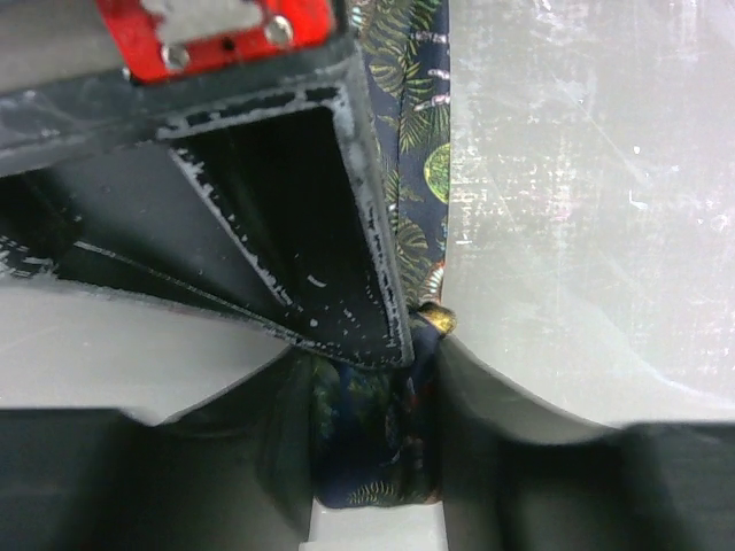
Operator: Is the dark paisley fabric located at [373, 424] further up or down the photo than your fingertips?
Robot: down
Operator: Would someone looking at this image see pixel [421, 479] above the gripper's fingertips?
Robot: no
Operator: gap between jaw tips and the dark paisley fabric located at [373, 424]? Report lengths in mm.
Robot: 37 millimeters
